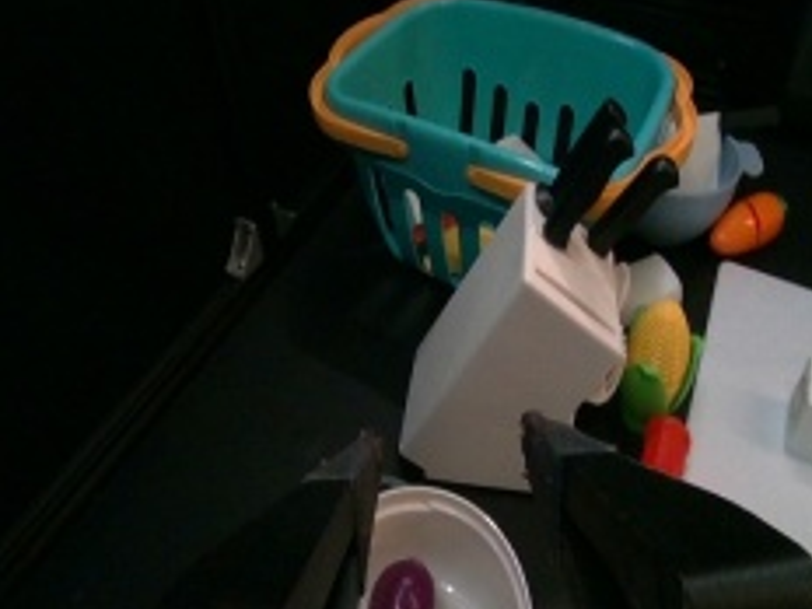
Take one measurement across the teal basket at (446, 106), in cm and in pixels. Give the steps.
True span ≈ 23.4 cm
Opposite edges: (361, 175), (633, 39)
Span in the image = √((633 − 361)² + (175 − 39)²) = 304 px
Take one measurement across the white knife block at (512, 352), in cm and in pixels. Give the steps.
True span ≈ 10.2 cm
Opposite edges: (445, 307), (585, 400)
Span in the image = √((585 − 445)² + (400 − 307)²) = 168 px
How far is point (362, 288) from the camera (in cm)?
47.0
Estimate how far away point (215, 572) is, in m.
0.08
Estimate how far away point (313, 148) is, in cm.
51.6
